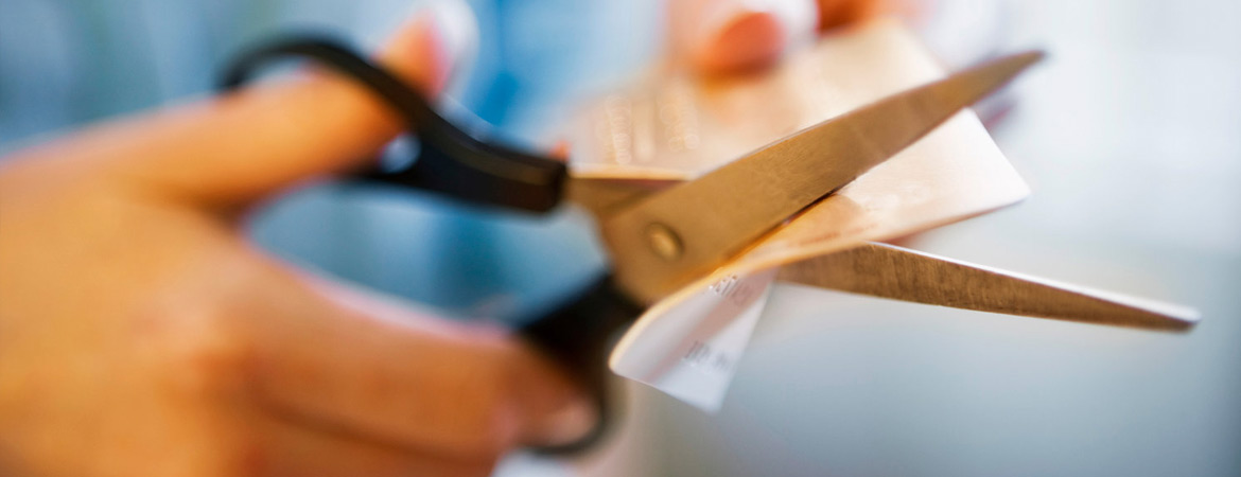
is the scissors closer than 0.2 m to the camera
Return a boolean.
true

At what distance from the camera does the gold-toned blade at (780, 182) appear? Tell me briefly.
Around 0.123 m.

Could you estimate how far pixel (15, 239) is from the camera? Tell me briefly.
Approximately 0.171 m.

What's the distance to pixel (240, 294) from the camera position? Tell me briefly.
Roughly 0.176 m from the viewpoint.

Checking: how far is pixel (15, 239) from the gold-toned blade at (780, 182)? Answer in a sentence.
I get 0.153 m.

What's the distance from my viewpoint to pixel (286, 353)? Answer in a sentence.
That's 0.178 m.

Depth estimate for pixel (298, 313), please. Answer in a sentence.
It's roughly 0.184 m from the lens.

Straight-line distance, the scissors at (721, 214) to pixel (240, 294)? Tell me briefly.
Best guess: 0.106 m.

